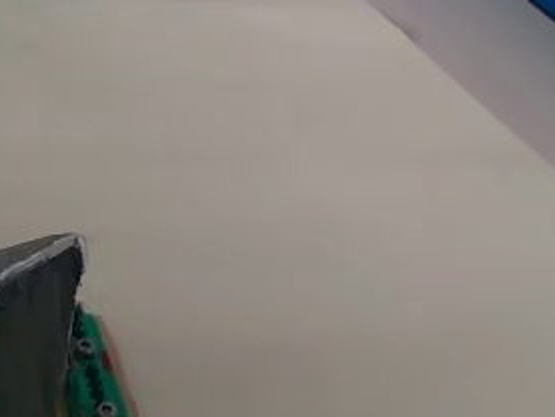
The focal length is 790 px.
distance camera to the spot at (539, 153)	44.1 cm
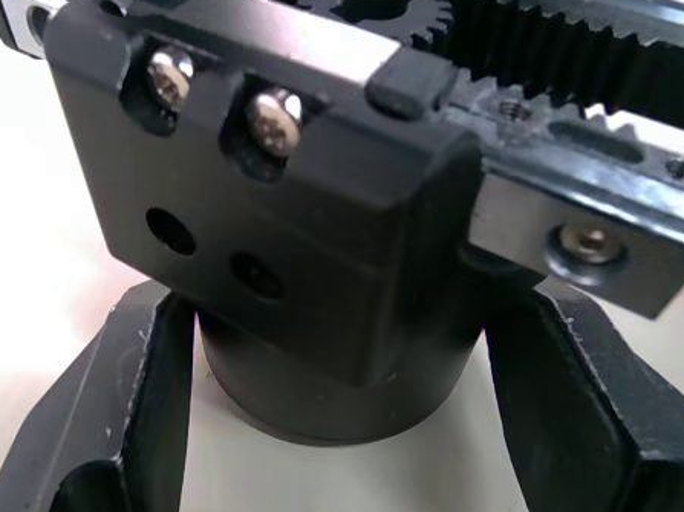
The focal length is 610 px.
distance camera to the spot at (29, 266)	10.7 cm
